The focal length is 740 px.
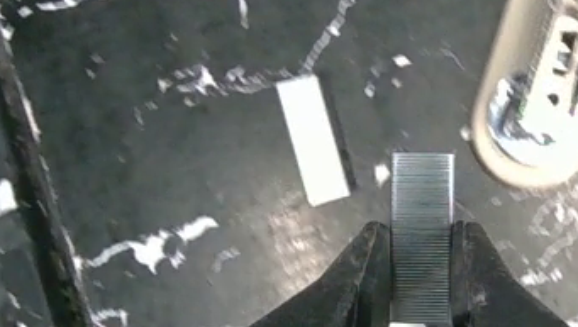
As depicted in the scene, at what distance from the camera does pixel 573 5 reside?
0.187m

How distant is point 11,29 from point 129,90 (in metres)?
0.042

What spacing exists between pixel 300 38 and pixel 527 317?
153 millimetres

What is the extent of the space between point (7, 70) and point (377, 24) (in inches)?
4.57

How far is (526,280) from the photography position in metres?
0.212

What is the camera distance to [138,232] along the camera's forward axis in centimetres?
23.8

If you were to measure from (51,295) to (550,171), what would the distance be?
0.157m

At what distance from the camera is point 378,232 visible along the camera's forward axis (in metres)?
0.137

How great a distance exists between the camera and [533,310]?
0.091 meters

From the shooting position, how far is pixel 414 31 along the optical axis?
221 millimetres

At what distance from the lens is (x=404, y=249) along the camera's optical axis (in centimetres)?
14.9

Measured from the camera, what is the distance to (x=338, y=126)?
0.225 meters

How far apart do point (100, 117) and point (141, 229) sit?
3.6 centimetres

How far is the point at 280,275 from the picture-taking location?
0.228 m

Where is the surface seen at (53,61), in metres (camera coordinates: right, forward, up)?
(-0.070, 0.246, 0.031)

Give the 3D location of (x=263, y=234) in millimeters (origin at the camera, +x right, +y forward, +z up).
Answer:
(-6, 230, -21)

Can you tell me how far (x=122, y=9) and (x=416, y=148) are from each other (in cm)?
10.0

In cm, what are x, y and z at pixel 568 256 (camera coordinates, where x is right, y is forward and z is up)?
(8.3, 20.9, -2.8)
